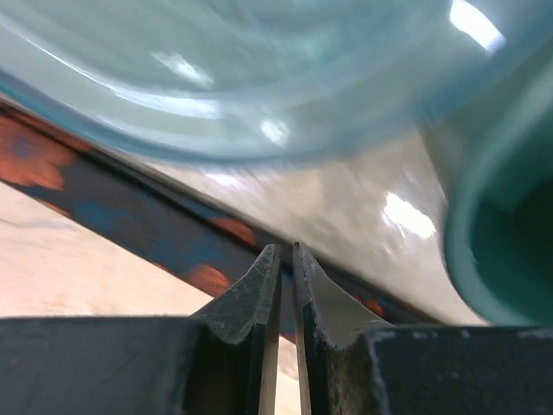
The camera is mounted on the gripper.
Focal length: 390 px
> Please identify which of the point at [393, 398] and the point at [23, 181] is nearest the camera. Return JSON.
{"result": "point at [393, 398]"}
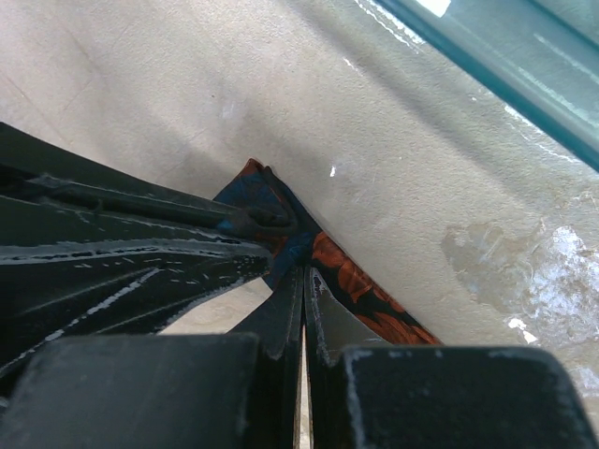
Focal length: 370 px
> Please identify which of the point at [121, 279] and the point at [528, 166] is nearest the camera. Return JSON.
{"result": "point at [121, 279]"}
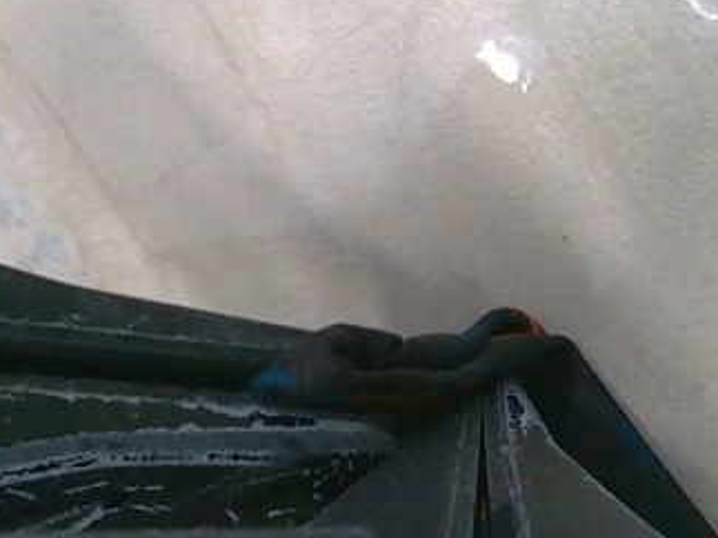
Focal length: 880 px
> Please identify which of the point at [532, 312] and the point at [283, 116] is nearest the camera. Return JSON.
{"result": "point at [532, 312]"}
